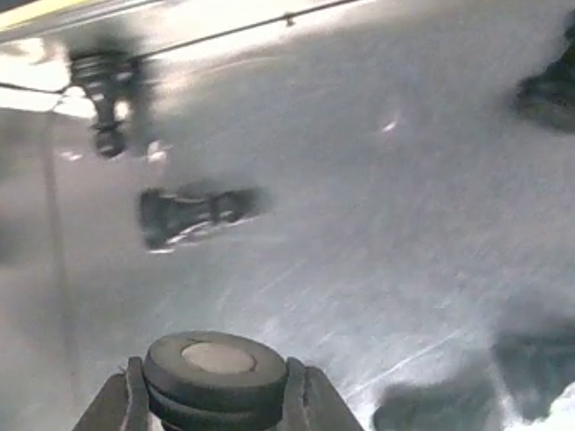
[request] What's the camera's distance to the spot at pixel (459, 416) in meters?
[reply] About 0.148 m.
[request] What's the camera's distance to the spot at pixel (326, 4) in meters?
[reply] About 0.148 m.
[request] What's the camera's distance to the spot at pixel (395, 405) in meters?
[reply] About 0.152 m.
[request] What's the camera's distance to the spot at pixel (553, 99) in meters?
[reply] About 0.135 m.
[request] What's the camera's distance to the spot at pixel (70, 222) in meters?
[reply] About 0.175 m.
